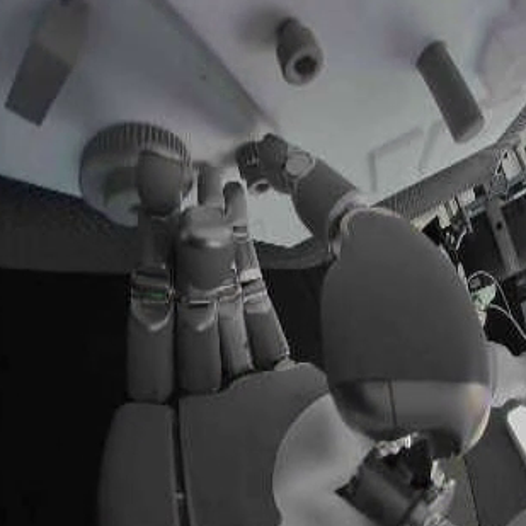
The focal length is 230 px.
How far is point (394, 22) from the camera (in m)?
0.068
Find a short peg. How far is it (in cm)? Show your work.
Location: (300, 50)
Opposite edges: (299, 21), (299, 85)
Apparent size = 85 − 21 = 64 px
Real size ≈ 1.6 cm
Distance = focal length × real size ÷ apparent size = 230 × 1.6 ÷ 64 = 5.8 cm
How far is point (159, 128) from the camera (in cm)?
9.0
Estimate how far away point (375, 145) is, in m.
0.178
